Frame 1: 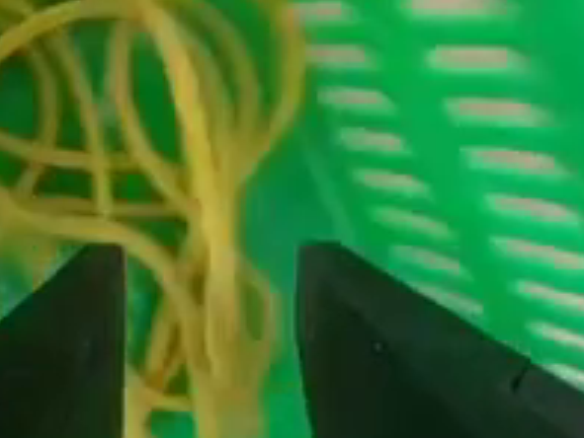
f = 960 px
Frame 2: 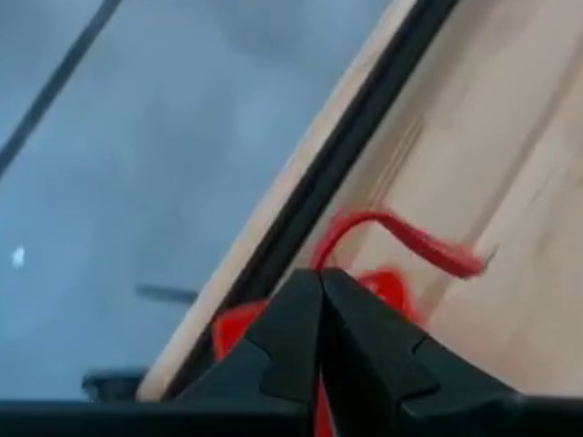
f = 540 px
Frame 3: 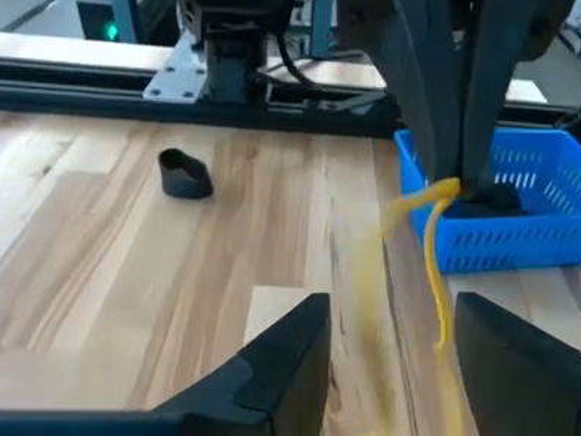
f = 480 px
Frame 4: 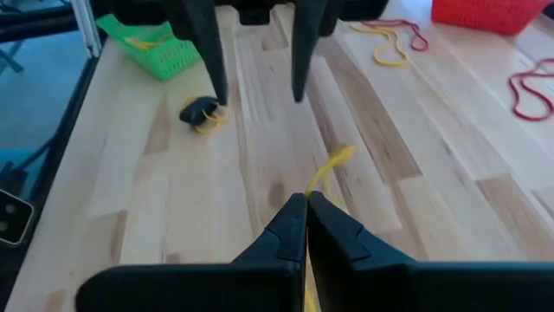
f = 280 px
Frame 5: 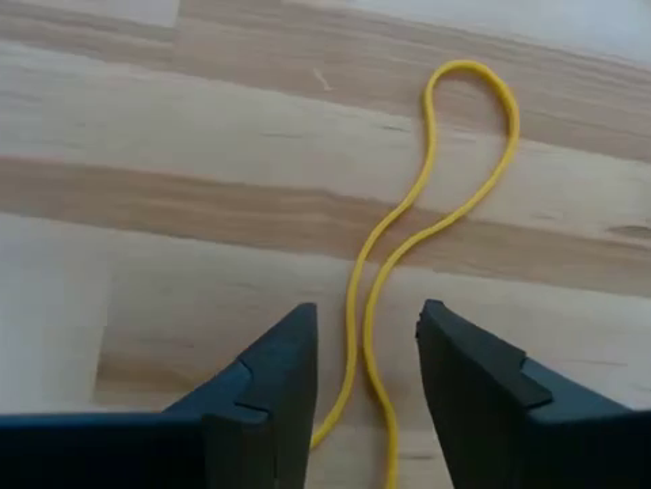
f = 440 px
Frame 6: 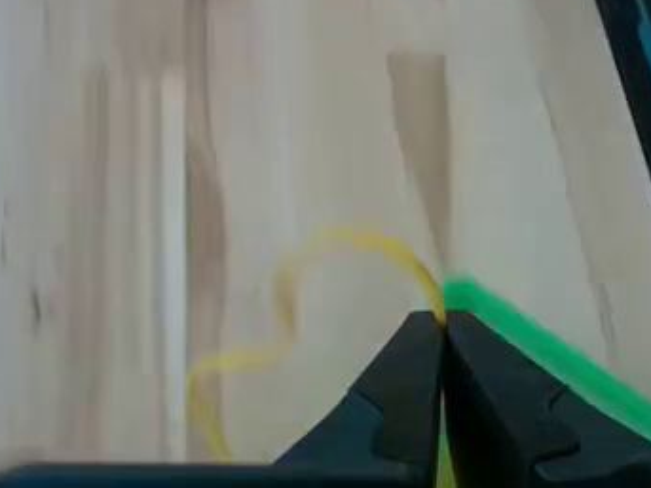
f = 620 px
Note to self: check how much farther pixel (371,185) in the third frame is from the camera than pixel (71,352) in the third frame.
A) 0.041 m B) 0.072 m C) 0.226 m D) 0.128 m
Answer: D)
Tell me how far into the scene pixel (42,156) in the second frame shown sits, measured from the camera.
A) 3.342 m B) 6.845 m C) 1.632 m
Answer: C)
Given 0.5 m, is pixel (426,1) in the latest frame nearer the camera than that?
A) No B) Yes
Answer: B)
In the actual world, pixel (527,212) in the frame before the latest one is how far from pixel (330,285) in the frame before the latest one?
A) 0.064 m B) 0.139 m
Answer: A)
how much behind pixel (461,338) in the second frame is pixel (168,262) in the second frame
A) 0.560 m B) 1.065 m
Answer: B)
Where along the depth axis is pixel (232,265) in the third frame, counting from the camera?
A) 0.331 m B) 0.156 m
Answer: A)
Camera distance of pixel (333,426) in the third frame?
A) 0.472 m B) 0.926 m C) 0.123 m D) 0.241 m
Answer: D)
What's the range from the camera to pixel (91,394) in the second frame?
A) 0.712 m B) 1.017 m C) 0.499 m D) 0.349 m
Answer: D)
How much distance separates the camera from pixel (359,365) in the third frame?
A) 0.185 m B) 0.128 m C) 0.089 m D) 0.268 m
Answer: D)
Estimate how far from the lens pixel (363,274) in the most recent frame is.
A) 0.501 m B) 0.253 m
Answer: B)
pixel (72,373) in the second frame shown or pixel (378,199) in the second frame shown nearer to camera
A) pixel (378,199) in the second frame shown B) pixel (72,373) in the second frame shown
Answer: A)
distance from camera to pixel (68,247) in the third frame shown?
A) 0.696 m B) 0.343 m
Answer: B)
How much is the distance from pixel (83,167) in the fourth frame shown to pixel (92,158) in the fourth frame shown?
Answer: 0.015 m
